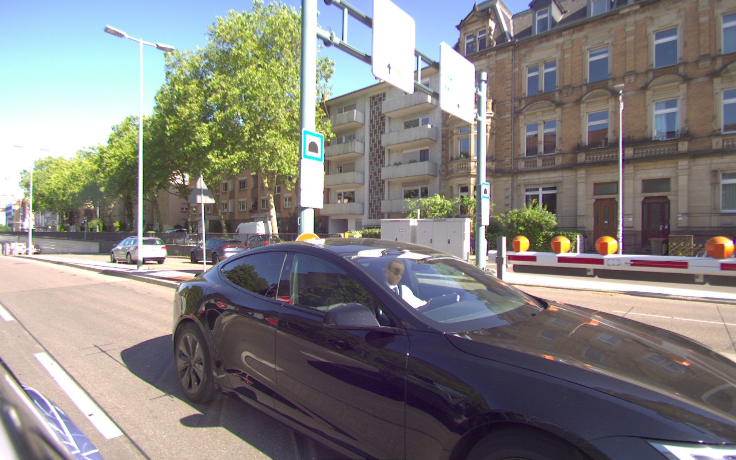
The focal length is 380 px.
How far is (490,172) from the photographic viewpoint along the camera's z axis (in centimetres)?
2623

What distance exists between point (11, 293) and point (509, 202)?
25459 millimetres

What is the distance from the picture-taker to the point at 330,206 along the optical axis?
36.7 m

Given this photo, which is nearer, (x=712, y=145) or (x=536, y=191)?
(x=712, y=145)

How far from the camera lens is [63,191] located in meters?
65.8

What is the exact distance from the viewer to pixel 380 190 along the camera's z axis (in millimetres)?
34602

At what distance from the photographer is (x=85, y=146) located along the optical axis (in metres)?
66.6

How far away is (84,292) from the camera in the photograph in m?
9.63

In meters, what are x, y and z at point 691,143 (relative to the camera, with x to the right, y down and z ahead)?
(17.46, -4.39, 20.29)

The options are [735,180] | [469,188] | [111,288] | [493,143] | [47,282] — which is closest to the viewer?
[111,288]

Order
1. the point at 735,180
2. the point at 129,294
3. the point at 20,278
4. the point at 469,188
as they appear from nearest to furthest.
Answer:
the point at 129,294
the point at 20,278
the point at 735,180
the point at 469,188

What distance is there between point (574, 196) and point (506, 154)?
5.16 m

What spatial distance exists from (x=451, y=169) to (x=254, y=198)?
2965 centimetres

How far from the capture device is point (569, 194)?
24172 millimetres

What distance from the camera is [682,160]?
20228 mm

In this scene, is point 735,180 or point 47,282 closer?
point 47,282

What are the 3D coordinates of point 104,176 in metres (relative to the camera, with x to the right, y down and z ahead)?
(-32.82, -6.41, 48.72)

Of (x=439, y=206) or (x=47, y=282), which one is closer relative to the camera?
(x=47, y=282)

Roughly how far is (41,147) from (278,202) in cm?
2169

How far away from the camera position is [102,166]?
53.3 metres

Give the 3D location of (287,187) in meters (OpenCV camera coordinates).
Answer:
(-8.58, -4.56, 43.82)

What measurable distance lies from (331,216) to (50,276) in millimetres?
26594

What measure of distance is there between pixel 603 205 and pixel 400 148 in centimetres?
1593
